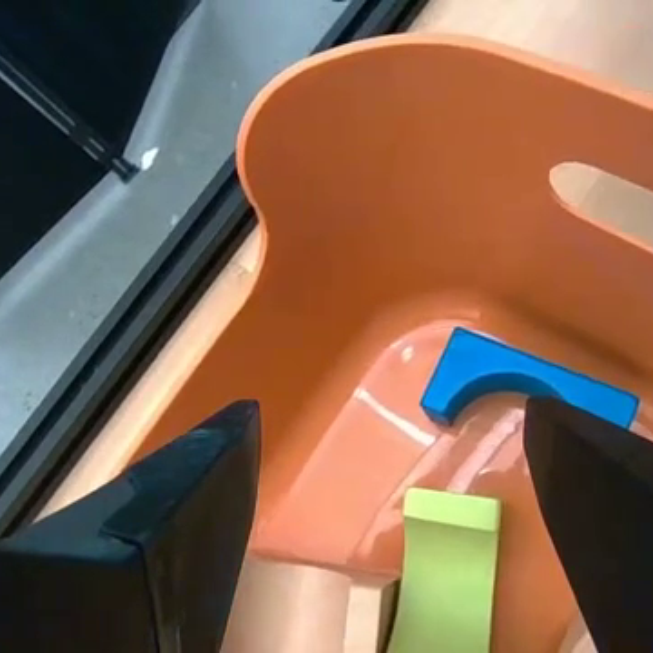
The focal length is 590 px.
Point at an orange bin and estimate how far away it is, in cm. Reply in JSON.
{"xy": [410, 133], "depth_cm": 14.6}
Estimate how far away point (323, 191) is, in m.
0.16
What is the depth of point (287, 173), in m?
0.15
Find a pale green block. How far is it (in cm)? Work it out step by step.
Position in the image: (443, 624)
Edge pixels: (402, 570), (494, 580)
Apparent size = sqrt((494 - 402)**2 + (580 - 570)**2) = 93 px
Physical size ~ 2.8 cm
Depth = focal length * physical size / apparent size = 590 * 2.8 / 93 = 17.8 cm
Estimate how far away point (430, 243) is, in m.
0.19
